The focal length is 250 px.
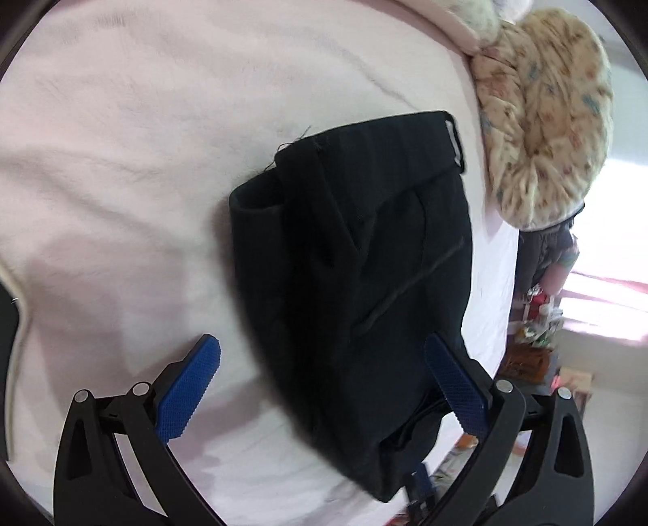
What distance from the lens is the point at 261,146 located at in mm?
117

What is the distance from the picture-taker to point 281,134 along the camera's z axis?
4.84 inches

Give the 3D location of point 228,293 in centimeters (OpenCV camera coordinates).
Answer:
(-4.9, 1.5, 12.2)

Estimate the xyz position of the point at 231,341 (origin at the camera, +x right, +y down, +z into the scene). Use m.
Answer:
(-0.051, 0.043, 0.126)

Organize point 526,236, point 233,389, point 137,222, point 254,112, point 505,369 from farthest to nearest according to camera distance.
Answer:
point 505,369 → point 526,236 → point 233,389 → point 254,112 → point 137,222

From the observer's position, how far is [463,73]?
11.43 inches

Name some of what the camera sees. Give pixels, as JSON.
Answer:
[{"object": "quilt", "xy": [543, 117]}]

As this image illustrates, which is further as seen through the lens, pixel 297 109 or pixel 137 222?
pixel 297 109

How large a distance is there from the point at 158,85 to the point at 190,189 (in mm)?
56

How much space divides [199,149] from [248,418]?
16.3 cm

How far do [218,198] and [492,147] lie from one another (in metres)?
0.465

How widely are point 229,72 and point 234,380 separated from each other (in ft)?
0.560

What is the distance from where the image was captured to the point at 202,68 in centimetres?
8.4

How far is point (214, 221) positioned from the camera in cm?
11.0

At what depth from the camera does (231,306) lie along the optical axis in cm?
12.4

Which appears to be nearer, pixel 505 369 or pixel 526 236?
pixel 526 236

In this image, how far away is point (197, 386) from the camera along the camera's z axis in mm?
87

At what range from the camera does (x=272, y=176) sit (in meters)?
0.109
